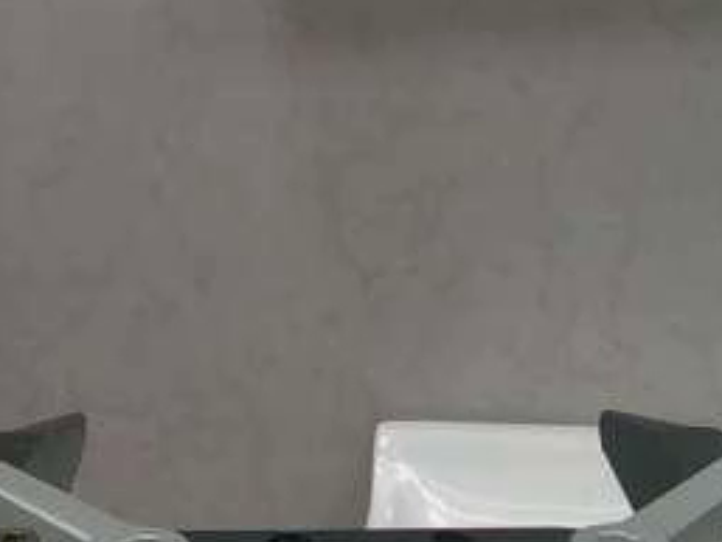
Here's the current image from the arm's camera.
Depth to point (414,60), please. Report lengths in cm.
65.4
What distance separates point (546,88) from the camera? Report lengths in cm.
65.0
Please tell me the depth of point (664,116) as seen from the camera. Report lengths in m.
0.647
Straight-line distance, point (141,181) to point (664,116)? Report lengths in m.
0.321
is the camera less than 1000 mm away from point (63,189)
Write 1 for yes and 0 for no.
1
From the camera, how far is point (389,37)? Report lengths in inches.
25.7
